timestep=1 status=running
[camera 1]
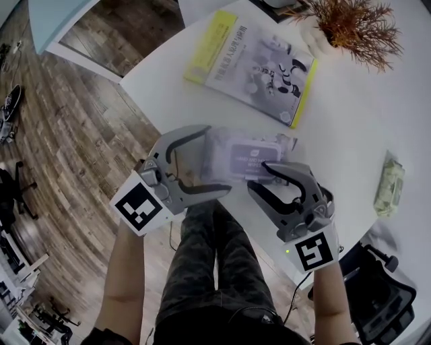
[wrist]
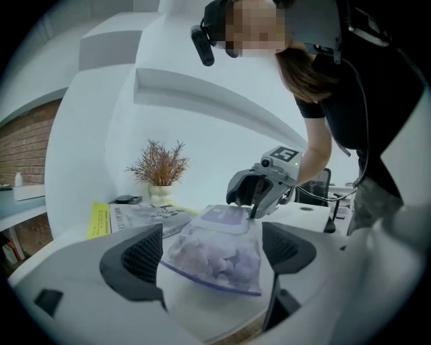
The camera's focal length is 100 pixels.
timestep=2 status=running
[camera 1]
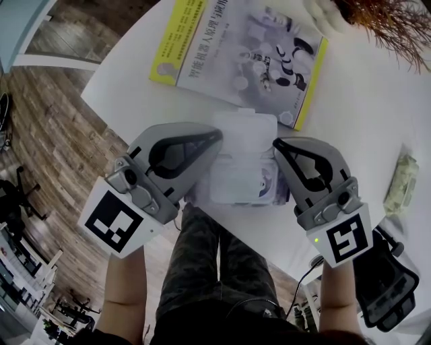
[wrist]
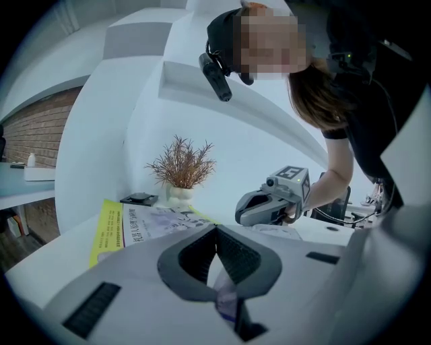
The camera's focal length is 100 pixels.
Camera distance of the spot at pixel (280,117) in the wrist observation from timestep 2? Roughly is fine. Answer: 716 millimeters
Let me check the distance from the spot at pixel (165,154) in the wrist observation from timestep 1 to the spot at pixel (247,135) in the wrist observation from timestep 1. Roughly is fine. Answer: 748 millimeters
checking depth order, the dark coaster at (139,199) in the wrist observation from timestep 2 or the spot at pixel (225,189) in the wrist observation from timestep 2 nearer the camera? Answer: the dark coaster at (139,199) in the wrist observation from timestep 2
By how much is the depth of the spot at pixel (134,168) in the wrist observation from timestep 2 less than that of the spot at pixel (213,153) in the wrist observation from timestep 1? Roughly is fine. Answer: 310 millimeters
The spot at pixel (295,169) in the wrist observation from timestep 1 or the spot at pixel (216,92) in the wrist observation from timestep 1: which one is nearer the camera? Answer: the spot at pixel (295,169) in the wrist observation from timestep 1
